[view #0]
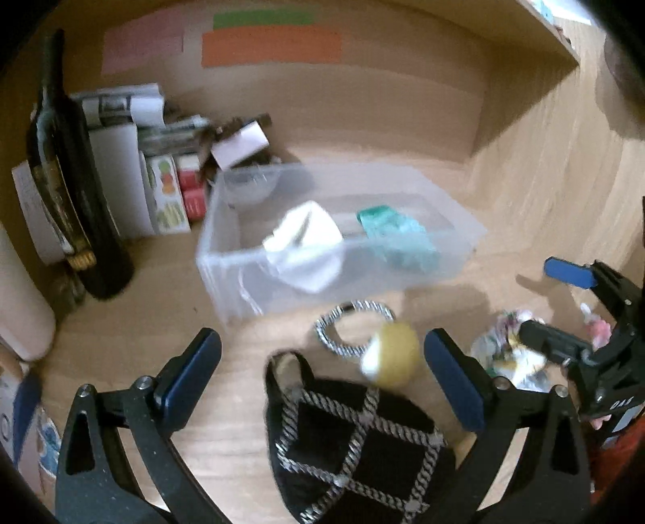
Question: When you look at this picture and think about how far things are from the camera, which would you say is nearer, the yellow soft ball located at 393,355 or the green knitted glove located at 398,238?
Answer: the yellow soft ball

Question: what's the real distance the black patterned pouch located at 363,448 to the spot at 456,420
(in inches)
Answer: 3in

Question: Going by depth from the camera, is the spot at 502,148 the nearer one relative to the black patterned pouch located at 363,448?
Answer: no

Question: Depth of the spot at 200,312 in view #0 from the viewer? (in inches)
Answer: 8in

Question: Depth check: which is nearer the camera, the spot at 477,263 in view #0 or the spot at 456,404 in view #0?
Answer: the spot at 456,404 in view #0

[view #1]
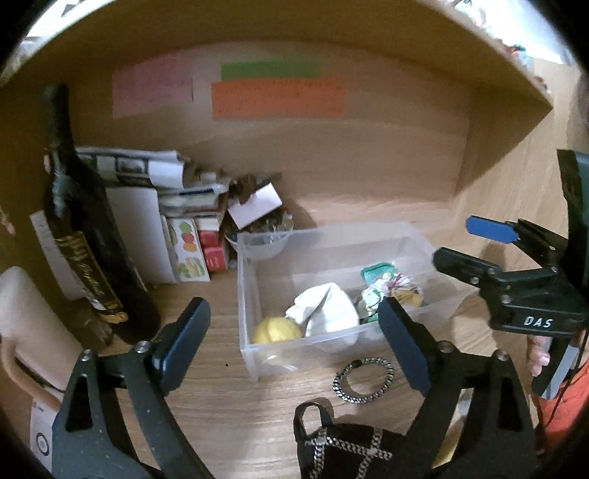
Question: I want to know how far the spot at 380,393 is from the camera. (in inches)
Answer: 7in

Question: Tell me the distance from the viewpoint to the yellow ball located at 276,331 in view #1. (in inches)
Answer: 8in

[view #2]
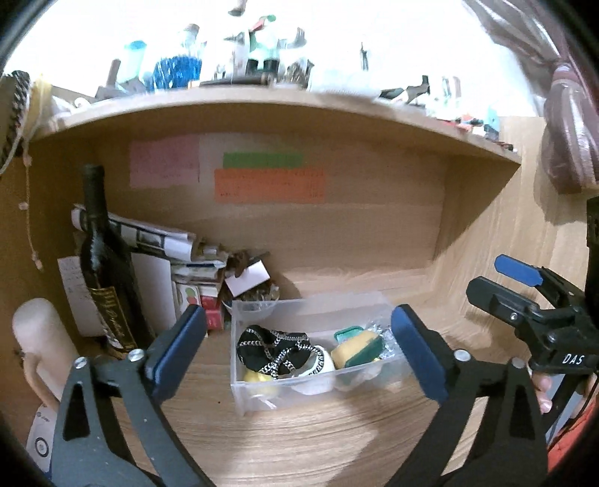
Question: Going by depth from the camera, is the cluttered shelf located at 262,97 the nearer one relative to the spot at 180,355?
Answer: no

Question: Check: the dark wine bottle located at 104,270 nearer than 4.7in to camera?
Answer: no

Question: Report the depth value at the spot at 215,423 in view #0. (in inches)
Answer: 5in

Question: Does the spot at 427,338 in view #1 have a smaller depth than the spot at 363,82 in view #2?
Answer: yes

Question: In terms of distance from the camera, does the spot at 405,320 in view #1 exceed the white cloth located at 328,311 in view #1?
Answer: no

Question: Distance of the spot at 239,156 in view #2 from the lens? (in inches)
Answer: 15in

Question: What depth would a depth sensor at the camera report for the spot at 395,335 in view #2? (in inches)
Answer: 4in

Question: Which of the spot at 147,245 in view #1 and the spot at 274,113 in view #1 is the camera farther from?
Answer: the spot at 274,113 in view #1

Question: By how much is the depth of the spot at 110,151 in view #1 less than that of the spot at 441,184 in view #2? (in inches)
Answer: 12in

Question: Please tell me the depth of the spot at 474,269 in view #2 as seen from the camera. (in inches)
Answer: 15in

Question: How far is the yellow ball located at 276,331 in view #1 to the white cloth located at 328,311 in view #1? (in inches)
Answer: 2in

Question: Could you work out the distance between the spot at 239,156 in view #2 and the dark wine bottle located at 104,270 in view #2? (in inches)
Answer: 11in

